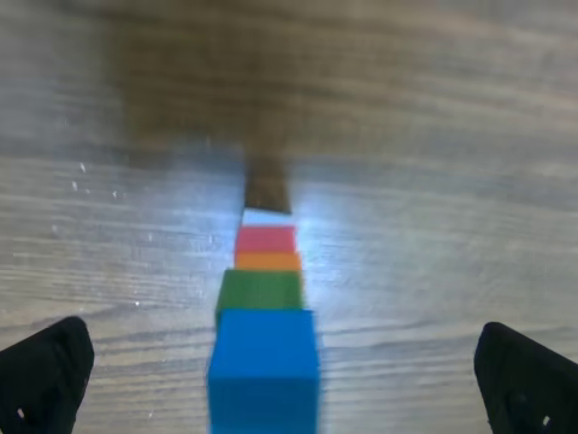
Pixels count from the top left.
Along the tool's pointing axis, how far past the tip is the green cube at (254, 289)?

2.6 centimetres

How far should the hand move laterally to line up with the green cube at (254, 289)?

left 1.1 centimetres

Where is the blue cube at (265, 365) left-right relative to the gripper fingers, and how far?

left 0.4 centimetres

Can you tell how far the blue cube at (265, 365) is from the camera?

9.5 centimetres

